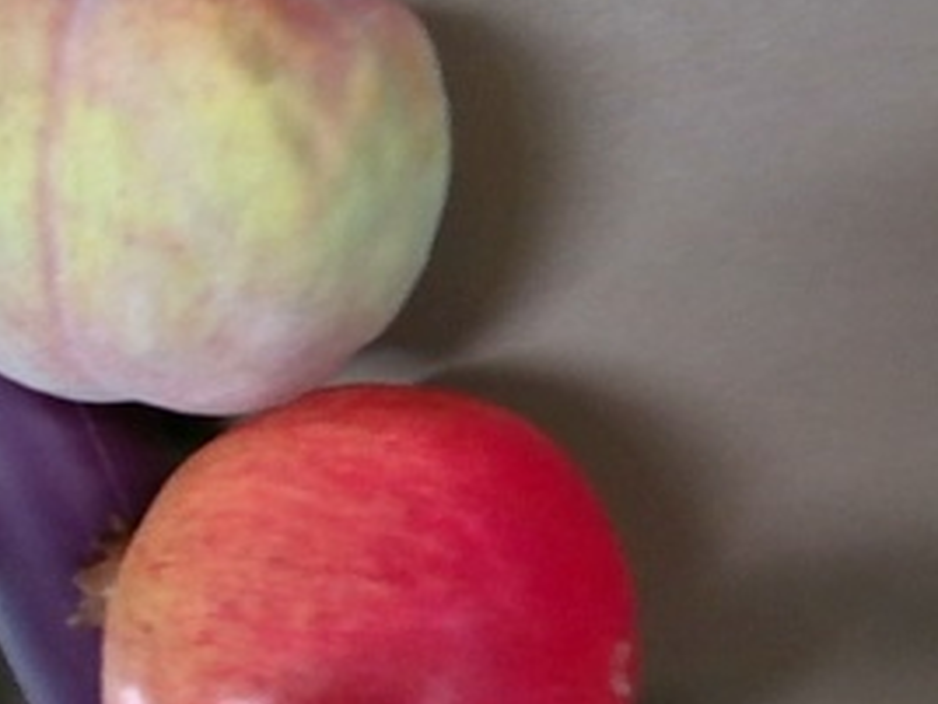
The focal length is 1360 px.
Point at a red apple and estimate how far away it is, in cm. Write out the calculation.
Pixel: (372, 646)
Endpoints: (106, 654), (635, 654)
Span in pixels = 635 - 106 = 529 px
True span ≈ 7.4 cm
Distance = focal length · true span / span in pixels = 1360 · 7.4 / 529 = 19.0 cm
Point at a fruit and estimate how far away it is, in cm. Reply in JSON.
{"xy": [162, 162], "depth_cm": 17.0}
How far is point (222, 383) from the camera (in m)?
0.186
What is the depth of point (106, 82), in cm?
17.1
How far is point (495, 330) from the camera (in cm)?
23.2
